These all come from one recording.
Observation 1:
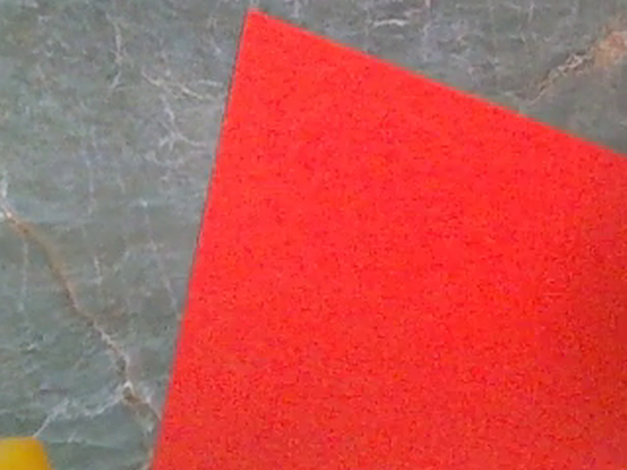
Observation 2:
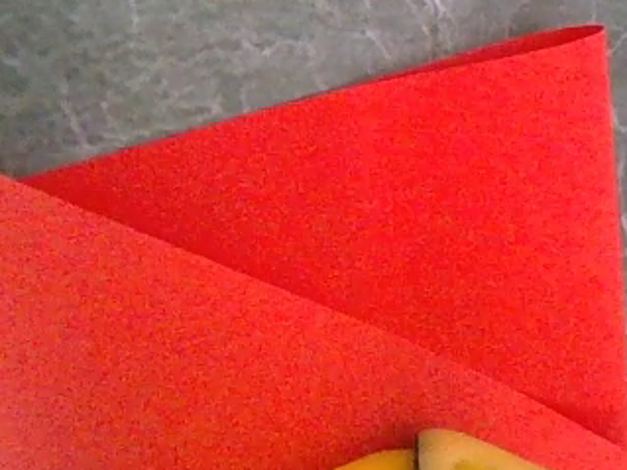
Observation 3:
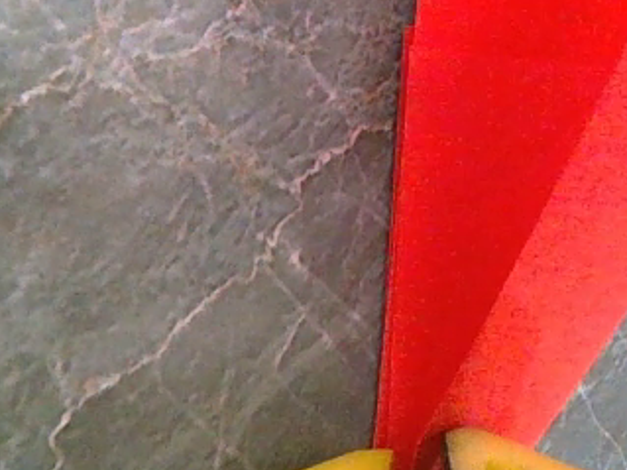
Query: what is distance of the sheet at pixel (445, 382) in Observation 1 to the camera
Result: 0.176 m
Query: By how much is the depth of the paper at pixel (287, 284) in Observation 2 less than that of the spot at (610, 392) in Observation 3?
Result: 0.036 m
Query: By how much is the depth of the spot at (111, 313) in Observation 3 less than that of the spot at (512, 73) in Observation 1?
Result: 0.103 m
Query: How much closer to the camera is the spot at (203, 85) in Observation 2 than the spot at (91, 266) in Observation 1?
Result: 0.065 m
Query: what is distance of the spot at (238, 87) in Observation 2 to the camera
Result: 0.073 m
